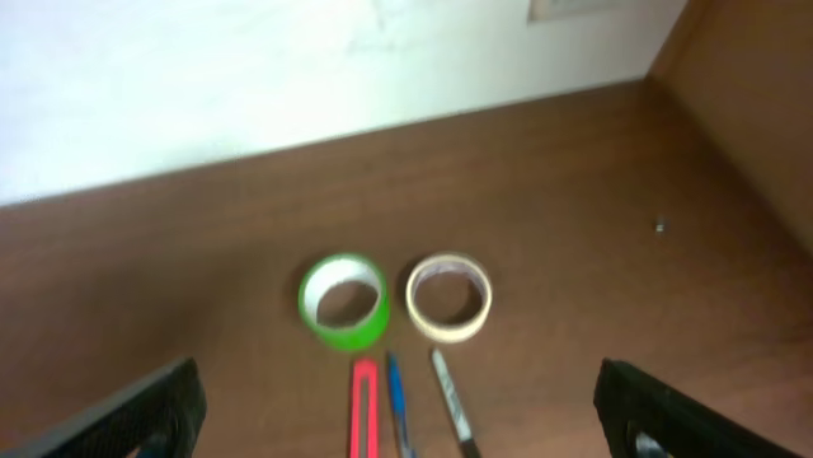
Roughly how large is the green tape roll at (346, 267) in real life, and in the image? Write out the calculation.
Physical size: about 9.9 cm
Edge pixels: (313, 267), (380, 334)
Size in pixels = sqrt((380 - 313)^2 + (334 - 267)^2) = 95 px
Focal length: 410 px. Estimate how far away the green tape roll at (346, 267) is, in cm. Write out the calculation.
Distance = focal length * physical size / size in pixels = 410 * 9.9 / 95 = 42.7 cm
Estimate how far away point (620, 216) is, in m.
0.505
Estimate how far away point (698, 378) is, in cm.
40.0
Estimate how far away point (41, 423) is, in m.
0.414
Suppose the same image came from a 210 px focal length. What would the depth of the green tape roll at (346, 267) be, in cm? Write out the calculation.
Distance = focal length * physical size / size in pixels = 210 * 9.9 / 95 = 21.9 cm
